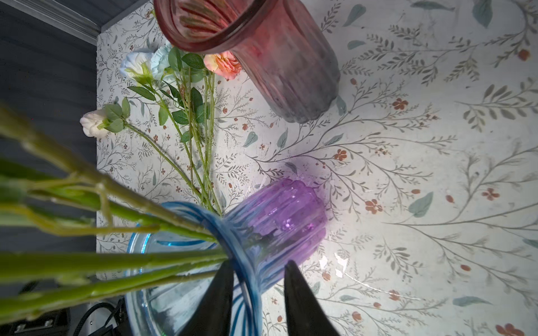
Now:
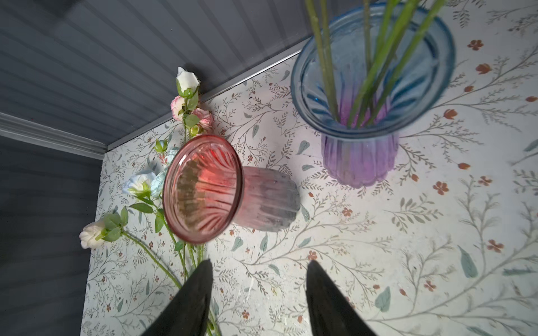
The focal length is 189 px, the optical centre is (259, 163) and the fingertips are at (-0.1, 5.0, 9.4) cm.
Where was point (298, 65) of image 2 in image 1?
out of view
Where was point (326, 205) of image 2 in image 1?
[371, 95]
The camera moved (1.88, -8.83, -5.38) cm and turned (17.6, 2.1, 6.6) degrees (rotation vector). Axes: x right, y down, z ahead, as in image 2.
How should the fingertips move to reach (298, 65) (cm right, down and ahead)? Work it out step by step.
In image 1: out of view, so can't triangulate
Depth: about 15.8 cm
Right of the camera: about 3.3 cm
Down from the camera: about -7.7 cm
From the fingertips = (right, down, depth) - fingertips = (3.3, -7.7, 15.8) - (-0.1, 5.0, 9.4) = (3.4, -12.7, 6.4) cm
Would closing now pinch that exact spot? no
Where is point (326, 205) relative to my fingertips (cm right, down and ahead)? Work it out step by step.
In image 1: (371, 95)
Lens distortion: small, but non-square pixels can throw off triangulation
Depth: about 32.8 cm
Right of the camera: about 11.7 cm
Down from the camera: about 6.8 cm
From the fingertips = (right, down, depth) - fingertips = (11.7, 6.8, 32.8) - (-0.1, 5.0, 9.4) = (11.8, 1.8, 23.4) cm
Would closing now pinch that exact spot? no
